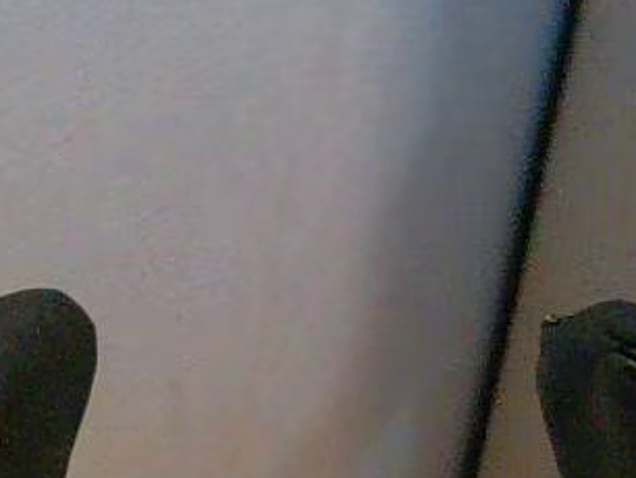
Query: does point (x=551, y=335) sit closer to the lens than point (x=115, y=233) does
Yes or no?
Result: yes
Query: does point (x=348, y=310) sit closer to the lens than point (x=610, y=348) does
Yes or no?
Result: no
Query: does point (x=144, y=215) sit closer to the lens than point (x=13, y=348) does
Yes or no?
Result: no
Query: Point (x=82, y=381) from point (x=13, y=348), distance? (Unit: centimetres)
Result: Close to 1.7 centimeters.
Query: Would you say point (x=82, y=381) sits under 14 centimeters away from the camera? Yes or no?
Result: yes
